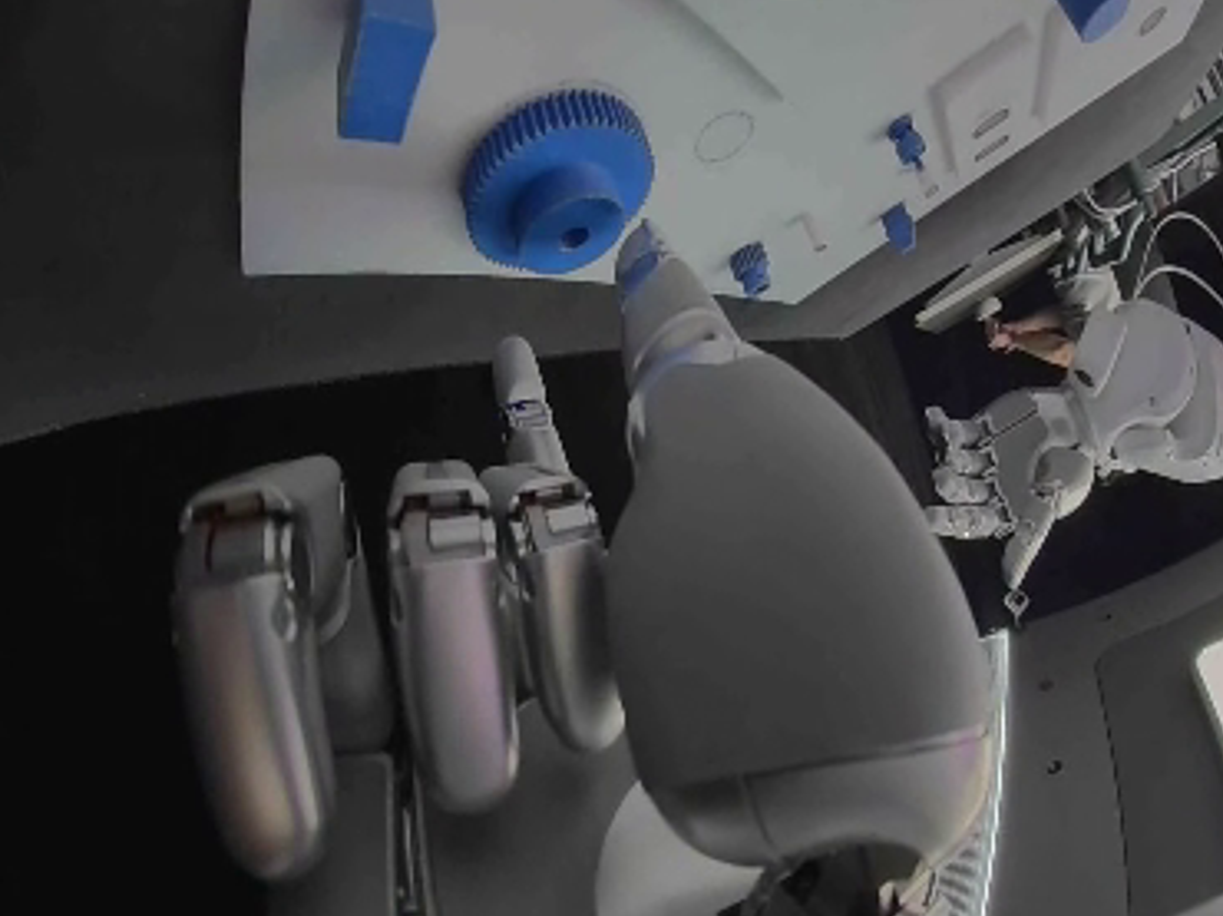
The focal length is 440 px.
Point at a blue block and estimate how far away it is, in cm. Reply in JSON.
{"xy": [388, 41], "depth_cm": 5.2}
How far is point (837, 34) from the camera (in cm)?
10.4
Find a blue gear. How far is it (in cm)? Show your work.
Pixel: (560, 180)
Edge pixels: (486, 253), (629, 111)
Apparent size = sqrt((629 - 486)^2 + (253 - 111)^2) = 202 px
Physical size ≈ 5.5 cm
Distance from the camera = focal length * physical size / apparent size = 440 * 5.5 / 202 = 12.0 cm
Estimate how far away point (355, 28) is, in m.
0.052
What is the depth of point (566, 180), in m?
0.114
